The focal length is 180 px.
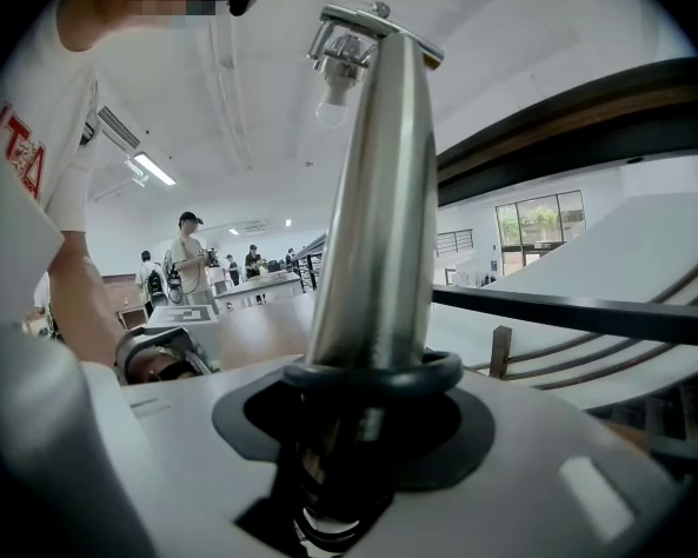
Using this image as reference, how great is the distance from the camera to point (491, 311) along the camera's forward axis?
0.221 meters

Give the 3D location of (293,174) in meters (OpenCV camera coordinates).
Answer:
(-1.557, -2.862, 4.365)

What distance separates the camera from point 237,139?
8.529 ft

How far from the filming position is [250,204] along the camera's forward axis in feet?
14.047

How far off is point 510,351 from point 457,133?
16.606 feet

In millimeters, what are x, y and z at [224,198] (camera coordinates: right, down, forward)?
(-3274, -2052, 3852)

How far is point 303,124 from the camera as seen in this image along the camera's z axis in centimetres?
285.0

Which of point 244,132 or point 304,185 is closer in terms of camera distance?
point 244,132

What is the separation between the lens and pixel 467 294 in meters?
0.254

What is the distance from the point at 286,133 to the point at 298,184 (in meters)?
1.606

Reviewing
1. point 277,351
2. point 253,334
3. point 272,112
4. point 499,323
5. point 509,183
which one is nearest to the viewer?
point 509,183

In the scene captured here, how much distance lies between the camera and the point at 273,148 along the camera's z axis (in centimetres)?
340.1

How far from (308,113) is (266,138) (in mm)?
1081

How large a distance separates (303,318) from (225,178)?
16.460 ft

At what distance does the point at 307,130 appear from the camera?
3.055 meters

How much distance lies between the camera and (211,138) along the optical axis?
2.312 meters

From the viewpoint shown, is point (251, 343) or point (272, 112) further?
point (272, 112)
